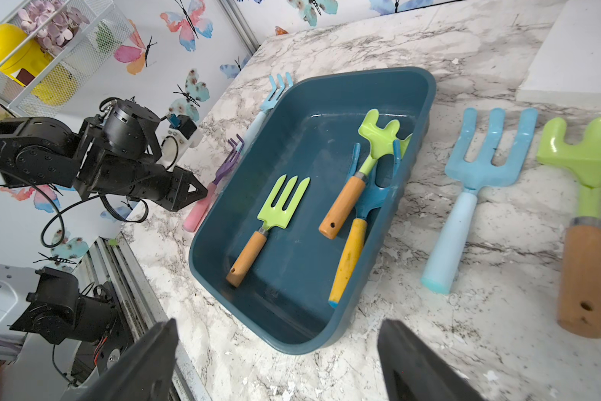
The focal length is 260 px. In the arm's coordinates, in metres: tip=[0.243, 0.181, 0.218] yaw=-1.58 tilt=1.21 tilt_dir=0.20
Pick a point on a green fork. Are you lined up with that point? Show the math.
Green fork: at (282, 202)
Where the gripper would land, going straight down: (385, 388)
Error right in the image ≈ -0.092 m
Error up in the image ≈ 0.227 m
Image right, in the arm's axes = (cos(yaw), sin(yaw)) = (cos(-1.58), sin(-1.58)) = (-0.009, -1.000)
Image up, in the arm's axes = (-sin(yaw), cos(yaw)) = (1.000, -0.009)
Move = error right × image right + error up × image up = -0.092 × (-0.009, -1.000) + 0.227 × (1.000, -0.009) = (0.228, 0.090) m
Goal = tip + move = (0.243, 0.181) + (0.228, 0.090) = (0.471, 0.271) m
Distance to move = √(0.228² + 0.090²) = 0.245 m
Lined up (within 0.02 m)? 0.245 ≥ 0.02, so no
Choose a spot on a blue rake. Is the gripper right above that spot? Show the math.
Blue rake: at (374, 198)
Where the gripper would land, going straight down: (385, 388)
Error right in the image ≈ 0.038 m (as if seen from straight overhead; perspective puts the point's pixel left of the landing spot)
Error up in the image ≈ 0.181 m
Image right, in the arm's axes = (cos(yaw), sin(yaw)) = (cos(-1.58), sin(-1.58)) = (-0.009, -1.000)
Image up, in the arm's axes = (-sin(yaw), cos(yaw)) = (1.000, -0.009)
Move = error right × image right + error up × image up = 0.038 × (-0.009, -1.000) + 0.181 × (1.000, -0.009) = (0.181, -0.040) m
Goal = tip + move = (0.243, 0.181) + (0.181, -0.040) = (0.424, 0.141) m
Distance to move = √(0.181² + (-0.040)²) = 0.185 m
Lined up (within 0.02 m)? 0.185 ≥ 0.02, so no
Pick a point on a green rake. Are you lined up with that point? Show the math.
Green rake: at (376, 131)
Where the gripper would land, going straight down: (385, 388)
Error right in the image ≈ 0.067 m (as if seen from straight overhead; perspective puts the point's pixel left of the landing spot)
Error up in the image ≈ 0.251 m
Image right, in the arm's axes = (cos(yaw), sin(yaw)) = (cos(-1.58), sin(-1.58)) = (-0.009, -1.000)
Image up, in the arm's axes = (-sin(yaw), cos(yaw)) = (1.000, -0.009)
Move = error right × image right + error up × image up = 0.067 × (-0.009, -1.000) + 0.251 × (1.000, -0.009) = (0.250, -0.069) m
Goal = tip + move = (0.243, 0.181) + (0.250, -0.069) = (0.493, 0.112) m
Distance to move = √(0.250² + (-0.069)²) = 0.259 m
Lined up (within 0.02 m)? 0.259 ≥ 0.02, so no
